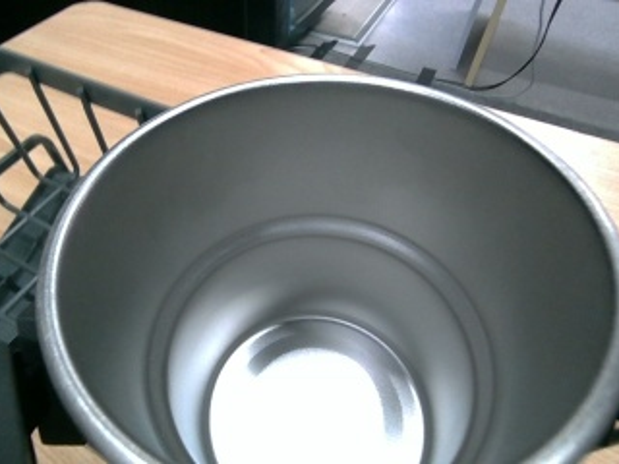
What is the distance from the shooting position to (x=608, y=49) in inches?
65.72

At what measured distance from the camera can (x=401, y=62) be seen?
157.1 cm

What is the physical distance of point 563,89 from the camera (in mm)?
1498

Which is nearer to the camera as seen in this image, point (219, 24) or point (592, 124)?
point (219, 24)

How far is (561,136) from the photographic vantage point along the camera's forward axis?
0.299 metres

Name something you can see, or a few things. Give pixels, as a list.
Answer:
- steel cup (325, 290)

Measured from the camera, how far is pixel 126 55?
342mm

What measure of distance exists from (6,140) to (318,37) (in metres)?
1.572

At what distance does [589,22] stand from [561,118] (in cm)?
71.5

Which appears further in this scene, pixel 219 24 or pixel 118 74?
pixel 219 24

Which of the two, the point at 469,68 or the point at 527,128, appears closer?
the point at 527,128

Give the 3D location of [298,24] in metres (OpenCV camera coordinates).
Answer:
(-0.041, -0.760, 1.533)

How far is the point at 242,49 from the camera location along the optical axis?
0.354m

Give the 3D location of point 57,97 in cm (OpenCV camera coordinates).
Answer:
(-19.3, -10.3, 30.4)

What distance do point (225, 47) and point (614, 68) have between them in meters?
1.737

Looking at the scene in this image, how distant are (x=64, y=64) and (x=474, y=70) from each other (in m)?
1.399

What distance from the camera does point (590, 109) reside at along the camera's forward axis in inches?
56.40

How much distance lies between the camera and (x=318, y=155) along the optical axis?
0.081 m
